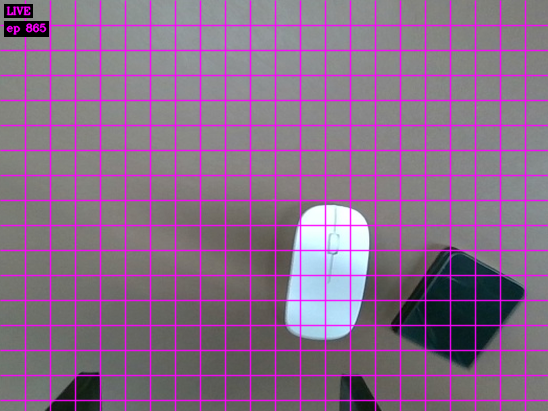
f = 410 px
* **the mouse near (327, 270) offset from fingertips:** right: 2.7 inches, up: 0.8 inches and forward: 5.4 inches
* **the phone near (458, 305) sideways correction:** right: 6.9 inches
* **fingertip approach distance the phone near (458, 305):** 6.0 inches
